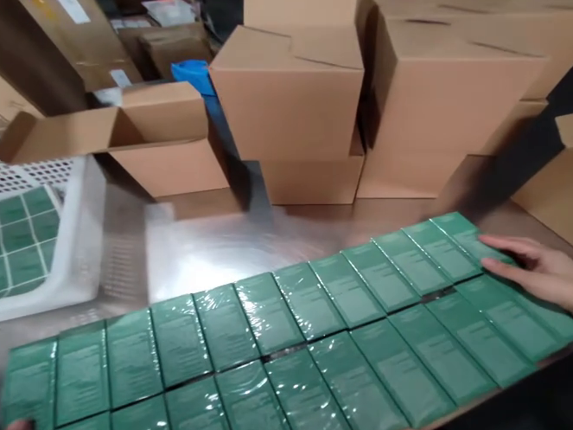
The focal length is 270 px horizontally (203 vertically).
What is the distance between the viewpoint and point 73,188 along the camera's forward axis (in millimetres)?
388

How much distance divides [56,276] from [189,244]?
265 mm

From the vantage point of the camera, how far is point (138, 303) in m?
0.375

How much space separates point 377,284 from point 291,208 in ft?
0.751

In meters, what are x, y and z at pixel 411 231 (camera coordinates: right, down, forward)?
(0.181, 0.033, 0.381)

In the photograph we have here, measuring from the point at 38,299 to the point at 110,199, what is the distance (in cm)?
31.5

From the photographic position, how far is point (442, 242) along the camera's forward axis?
35.9 cm

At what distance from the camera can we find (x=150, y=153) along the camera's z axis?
1.762 feet

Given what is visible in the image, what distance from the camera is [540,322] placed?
266mm

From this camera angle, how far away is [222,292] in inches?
13.03

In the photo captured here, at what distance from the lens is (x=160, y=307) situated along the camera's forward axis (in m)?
0.323

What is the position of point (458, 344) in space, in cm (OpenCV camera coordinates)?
(18.5, 18.4, 25.6)

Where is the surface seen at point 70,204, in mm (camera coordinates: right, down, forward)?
(-266, -14, 365)

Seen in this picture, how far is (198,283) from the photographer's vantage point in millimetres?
540

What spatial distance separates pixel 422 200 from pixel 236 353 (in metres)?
0.426

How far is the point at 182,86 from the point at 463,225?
55.2 centimetres

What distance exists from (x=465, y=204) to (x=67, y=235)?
68.7 centimetres

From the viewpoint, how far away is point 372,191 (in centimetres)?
46.5
